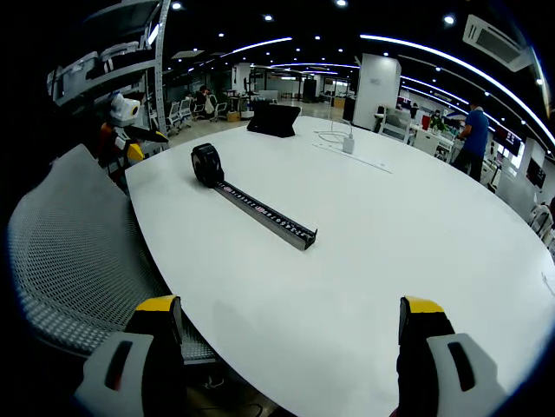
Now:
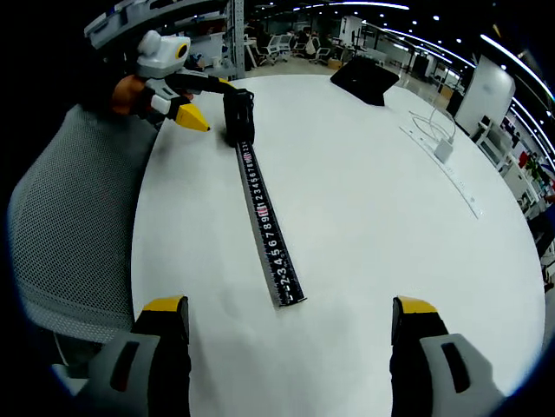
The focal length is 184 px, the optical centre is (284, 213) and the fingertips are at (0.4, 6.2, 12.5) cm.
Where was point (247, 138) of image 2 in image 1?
[220, 179]
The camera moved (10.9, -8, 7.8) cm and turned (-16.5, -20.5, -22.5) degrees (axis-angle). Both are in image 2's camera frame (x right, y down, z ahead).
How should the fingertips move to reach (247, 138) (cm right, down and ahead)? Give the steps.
In image 1: (220, 179)
Lens distortion: small
Without the rotation = (220, 179) rotated by (16.5, 20.5, 22.5) degrees = (314, 112)
Shift in x = 314 - 247 = 67 px
Pixels from centre = 314 - 284 = 30 px
Depth = (focal length * move right - pixels from centre * move ahead) / shift = (184 * 10.9 - 30 * 7.8) / 67 = (2005.6 - 234) / 67 = 1771.6 / 67 = 26.4 cm
Right of the camera ~ -5.8 cm
Down from the camera ~ -11.6 cm
From the fingertips = (right, down, depth) - fingertips = (-5.8, -11.6, 26.4) - (0.4, 6.2, 12.5) = (-6.2, -17.8, 13.9) cm
Between the fingers? no
